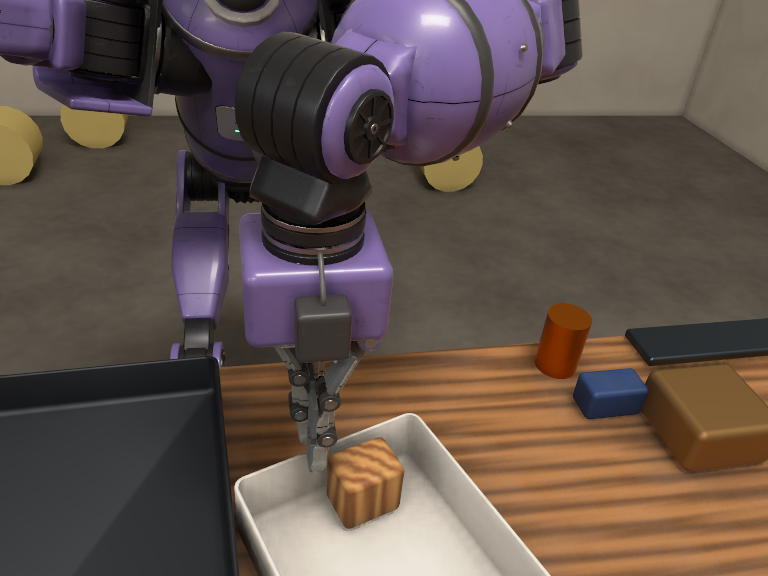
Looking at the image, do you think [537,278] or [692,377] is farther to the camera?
[537,278]

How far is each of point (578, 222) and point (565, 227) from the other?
3.27 inches

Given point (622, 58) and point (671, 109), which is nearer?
point (622, 58)

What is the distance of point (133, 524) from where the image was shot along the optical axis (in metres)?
0.495

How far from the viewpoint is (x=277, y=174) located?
0.372m

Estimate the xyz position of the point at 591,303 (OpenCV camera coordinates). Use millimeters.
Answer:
(709, 53, 2232)

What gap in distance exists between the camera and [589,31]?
3.496m

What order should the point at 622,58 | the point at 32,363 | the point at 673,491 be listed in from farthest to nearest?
the point at 622,58
the point at 32,363
the point at 673,491

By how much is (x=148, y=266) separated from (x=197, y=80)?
1.432 m

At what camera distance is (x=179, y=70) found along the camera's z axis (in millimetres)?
880

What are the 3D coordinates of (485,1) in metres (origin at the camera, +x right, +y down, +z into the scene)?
(0.061, -0.173, 0.396)

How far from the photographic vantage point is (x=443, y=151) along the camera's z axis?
41.9cm

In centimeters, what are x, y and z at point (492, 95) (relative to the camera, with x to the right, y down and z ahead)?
(6.6, -11.8, 39.9)

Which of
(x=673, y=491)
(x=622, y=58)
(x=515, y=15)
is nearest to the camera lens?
(x=515, y=15)

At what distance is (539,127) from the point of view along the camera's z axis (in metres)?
3.569

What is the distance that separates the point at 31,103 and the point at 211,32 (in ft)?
9.147

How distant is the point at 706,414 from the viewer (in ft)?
1.895

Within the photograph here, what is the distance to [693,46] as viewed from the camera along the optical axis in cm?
367.1

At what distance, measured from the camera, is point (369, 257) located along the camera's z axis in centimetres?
39.6

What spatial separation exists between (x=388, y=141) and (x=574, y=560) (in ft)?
1.151

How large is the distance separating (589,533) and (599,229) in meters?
2.301

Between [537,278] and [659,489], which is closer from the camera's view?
[659,489]

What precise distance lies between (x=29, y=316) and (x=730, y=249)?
2.546 m
